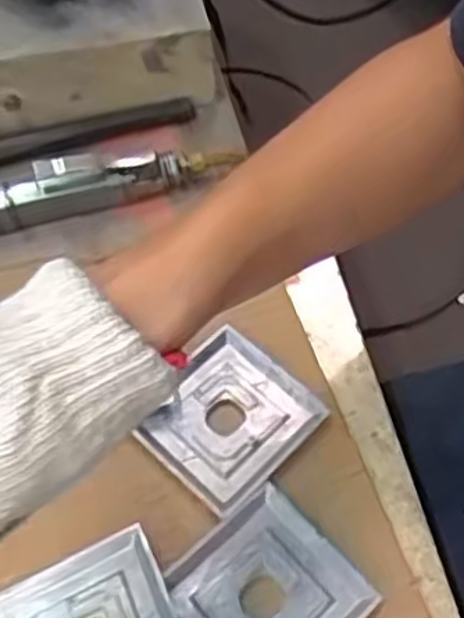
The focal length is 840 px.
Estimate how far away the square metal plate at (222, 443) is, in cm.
50.1
